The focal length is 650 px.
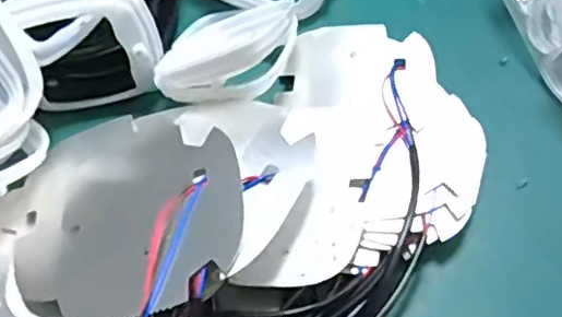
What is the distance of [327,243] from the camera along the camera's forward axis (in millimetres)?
368

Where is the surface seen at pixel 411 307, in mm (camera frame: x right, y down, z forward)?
(77, 88, 375)

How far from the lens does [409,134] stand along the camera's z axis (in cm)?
41.2

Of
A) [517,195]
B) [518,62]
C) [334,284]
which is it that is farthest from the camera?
[518,62]

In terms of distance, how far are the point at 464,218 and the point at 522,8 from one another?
18.6 cm

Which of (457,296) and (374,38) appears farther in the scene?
(374,38)

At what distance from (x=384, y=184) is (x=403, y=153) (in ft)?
0.086

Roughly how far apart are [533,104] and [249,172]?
0.690 ft

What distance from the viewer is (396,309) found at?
0.372m

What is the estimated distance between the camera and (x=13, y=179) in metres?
0.415

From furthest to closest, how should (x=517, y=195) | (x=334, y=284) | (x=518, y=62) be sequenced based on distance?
(x=518, y=62) → (x=517, y=195) → (x=334, y=284)

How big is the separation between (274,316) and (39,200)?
18.0 cm

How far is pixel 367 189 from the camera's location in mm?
388

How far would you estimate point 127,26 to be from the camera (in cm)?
42.7

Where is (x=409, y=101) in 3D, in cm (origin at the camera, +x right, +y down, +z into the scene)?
(8.7, -3.9, 43.2)

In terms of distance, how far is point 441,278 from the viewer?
38.6 cm

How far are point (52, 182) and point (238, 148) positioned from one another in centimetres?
13.3

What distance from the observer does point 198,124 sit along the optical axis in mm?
406

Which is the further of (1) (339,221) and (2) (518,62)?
(2) (518,62)

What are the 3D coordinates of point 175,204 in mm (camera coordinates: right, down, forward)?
(-59, 26, 367)

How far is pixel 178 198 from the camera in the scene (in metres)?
0.369

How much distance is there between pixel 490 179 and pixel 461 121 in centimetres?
4.4

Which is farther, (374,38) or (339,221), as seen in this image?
(374,38)
